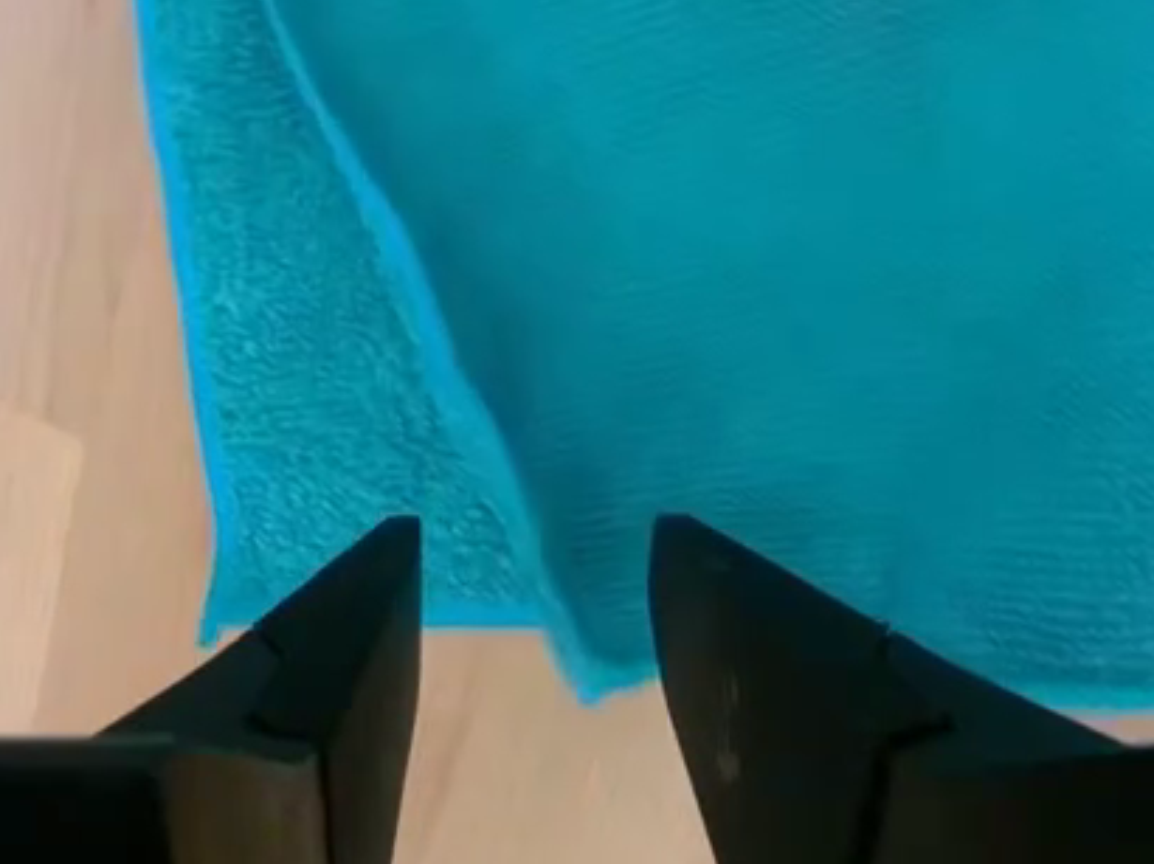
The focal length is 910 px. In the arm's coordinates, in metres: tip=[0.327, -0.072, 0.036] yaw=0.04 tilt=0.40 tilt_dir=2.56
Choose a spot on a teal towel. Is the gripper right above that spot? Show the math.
Teal towel: at (696, 192)
Where the gripper would land: (599, 500)
Error right in the picture ~ 0.015 m
Error up in the picture ~ 0.048 m
Picture right, in the arm's axes = (cos(yaw), sin(yaw)) = (cos(0.04), sin(0.04)) = (0.999, 0.040)
Picture up, in the arm's axes = (-sin(yaw), cos(yaw)) = (-0.040, 0.999)
Move = error right * picture right + error up * picture up = 0.015 * (0.999, 0.040) + 0.048 * (-0.040, 0.999) = (0.013, 0.049) m
New position = tip + move = (0.327, -0.072) + (0.013, 0.049) = (0.340, -0.023) m
Length of the move = sqrt(0.013**2 + 0.049**2) = 0.051 m
Lined up (within 0.02 m)? 0.051 >= 0.02, so no
